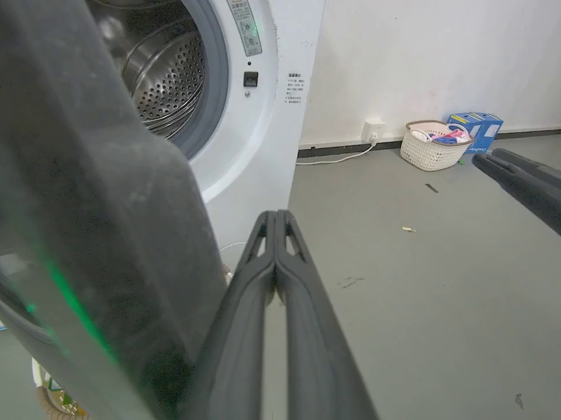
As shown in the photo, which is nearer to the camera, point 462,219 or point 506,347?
point 506,347

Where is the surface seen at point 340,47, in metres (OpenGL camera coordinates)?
(0.210, 0.572, -0.976)

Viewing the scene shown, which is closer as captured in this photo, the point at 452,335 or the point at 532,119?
the point at 452,335

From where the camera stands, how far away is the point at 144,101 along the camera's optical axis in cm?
43.7

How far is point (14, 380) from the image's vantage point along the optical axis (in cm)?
48.5

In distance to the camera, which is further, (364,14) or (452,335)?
(364,14)

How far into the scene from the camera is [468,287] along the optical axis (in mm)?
793

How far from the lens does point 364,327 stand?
663mm

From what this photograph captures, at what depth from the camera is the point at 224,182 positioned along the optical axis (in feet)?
1.664

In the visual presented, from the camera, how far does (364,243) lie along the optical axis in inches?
34.63

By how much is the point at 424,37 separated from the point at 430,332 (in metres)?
1.059

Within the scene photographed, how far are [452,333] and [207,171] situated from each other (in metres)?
0.679

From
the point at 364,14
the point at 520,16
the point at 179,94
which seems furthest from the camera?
the point at 520,16

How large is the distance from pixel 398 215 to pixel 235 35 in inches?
32.88

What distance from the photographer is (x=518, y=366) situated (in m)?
0.630

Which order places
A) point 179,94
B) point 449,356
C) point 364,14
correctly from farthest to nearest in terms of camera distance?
point 364,14 > point 449,356 > point 179,94

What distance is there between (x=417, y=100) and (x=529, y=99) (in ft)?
2.536

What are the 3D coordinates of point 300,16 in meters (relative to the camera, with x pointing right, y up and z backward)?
(0.026, 0.265, -0.375)

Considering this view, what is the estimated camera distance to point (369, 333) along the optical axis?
2.143 ft

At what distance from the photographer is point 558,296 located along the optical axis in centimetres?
79.4

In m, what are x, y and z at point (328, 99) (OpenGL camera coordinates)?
(0.181, 0.428, -1.088)

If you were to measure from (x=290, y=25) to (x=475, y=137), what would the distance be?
1.361 m

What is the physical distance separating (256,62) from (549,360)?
36.13 inches
